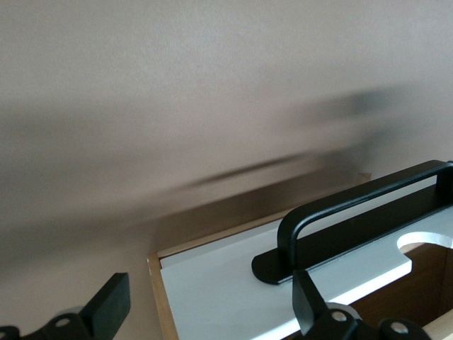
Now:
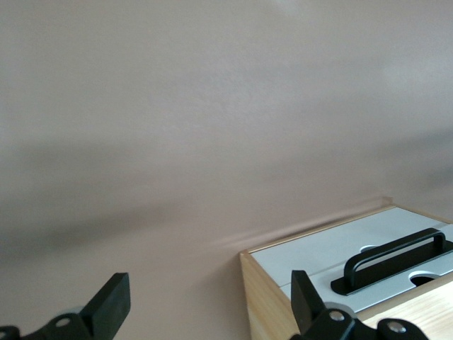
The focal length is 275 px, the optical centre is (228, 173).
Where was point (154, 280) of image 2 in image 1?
out of view
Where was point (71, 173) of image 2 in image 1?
out of view
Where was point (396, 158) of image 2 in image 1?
[377, 123]
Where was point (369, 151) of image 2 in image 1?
[341, 113]
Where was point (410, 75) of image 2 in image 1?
out of view
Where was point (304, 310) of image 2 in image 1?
on the gripper
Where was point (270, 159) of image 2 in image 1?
[188, 121]
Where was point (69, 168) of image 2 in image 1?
out of view
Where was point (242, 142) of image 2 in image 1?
[135, 91]
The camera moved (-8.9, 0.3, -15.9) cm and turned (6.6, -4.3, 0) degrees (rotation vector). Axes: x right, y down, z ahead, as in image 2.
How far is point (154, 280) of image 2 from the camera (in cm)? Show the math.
Same point in image 1: out of view, so can't triangulate
Depth by eye ~ 42.3 cm
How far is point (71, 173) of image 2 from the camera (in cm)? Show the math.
Same point in image 1: out of view, so can't triangulate
Depth by eye ~ 35.3 cm
